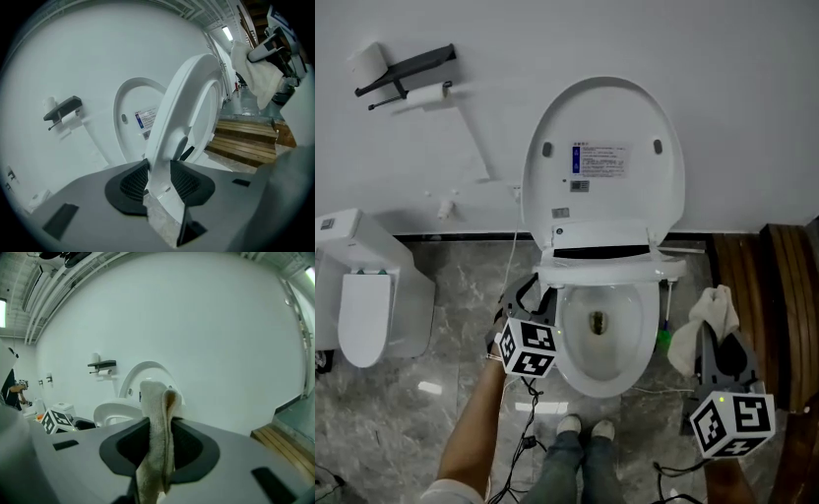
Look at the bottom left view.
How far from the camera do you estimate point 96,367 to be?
0.810 metres

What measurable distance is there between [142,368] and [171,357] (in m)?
0.244

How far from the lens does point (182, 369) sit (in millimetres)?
653

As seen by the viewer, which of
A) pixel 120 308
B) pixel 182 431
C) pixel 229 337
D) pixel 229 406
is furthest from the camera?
pixel 120 308

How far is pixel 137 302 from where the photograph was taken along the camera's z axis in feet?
2.108

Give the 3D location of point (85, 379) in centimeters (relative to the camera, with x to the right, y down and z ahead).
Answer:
(-83.9, 2.5, 87.6)

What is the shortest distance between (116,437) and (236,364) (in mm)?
851

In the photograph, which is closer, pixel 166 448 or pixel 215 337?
pixel 166 448

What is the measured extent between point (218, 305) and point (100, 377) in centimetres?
128.7

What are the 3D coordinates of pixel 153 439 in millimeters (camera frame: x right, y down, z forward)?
(-5, 72, 91)

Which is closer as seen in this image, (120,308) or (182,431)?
(182,431)

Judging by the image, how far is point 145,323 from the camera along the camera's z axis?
0.657 m

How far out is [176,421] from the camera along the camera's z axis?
0.297ft

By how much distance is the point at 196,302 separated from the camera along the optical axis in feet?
1.800

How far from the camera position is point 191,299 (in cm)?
55.2

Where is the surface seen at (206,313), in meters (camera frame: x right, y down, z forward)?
(0.388, -0.514, 0.549)

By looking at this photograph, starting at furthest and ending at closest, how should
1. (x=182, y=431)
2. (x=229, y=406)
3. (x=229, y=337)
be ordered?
(x=229, y=406) > (x=229, y=337) > (x=182, y=431)

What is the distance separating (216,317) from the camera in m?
0.535

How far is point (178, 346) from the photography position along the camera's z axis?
63.3cm

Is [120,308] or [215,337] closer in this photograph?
[215,337]

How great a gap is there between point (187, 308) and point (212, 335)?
294 millimetres

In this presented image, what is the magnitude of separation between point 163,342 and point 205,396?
21.81 inches

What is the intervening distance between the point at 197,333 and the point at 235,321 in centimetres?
38.5
